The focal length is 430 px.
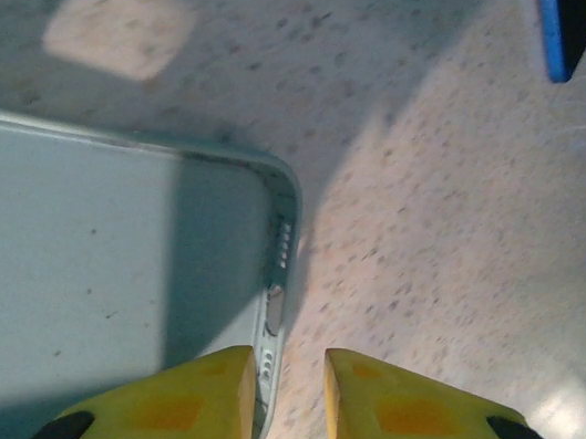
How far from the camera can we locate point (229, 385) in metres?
0.072

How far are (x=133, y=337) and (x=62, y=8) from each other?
6.1 cm

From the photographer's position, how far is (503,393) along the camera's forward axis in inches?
10.17

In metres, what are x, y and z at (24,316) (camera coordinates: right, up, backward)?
(-0.046, -0.017, -0.072)

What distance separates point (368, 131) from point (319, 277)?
4.6cm

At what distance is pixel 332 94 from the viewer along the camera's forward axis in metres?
0.117

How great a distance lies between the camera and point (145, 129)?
0.082 m

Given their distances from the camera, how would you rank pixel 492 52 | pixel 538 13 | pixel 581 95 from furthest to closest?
pixel 581 95 → pixel 538 13 → pixel 492 52

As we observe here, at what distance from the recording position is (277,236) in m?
0.106

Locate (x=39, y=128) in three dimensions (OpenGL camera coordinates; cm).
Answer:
(-4.1, 1.5, -6.8)

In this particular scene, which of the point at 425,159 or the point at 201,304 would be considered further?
the point at 425,159

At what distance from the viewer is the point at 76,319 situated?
78 mm

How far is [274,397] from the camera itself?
113 mm

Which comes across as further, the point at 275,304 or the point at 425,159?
the point at 425,159

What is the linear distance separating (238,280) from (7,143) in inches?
2.17

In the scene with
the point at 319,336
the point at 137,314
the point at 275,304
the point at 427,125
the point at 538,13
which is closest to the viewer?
the point at 137,314

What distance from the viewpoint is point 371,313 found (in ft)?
0.480

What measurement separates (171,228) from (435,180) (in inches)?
4.36

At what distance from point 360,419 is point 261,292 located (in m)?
0.050

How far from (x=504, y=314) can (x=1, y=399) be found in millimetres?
236

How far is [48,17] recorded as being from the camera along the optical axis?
0.222 feet

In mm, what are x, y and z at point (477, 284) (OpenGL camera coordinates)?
(88, -31, -206)

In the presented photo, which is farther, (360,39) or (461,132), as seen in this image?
(461,132)
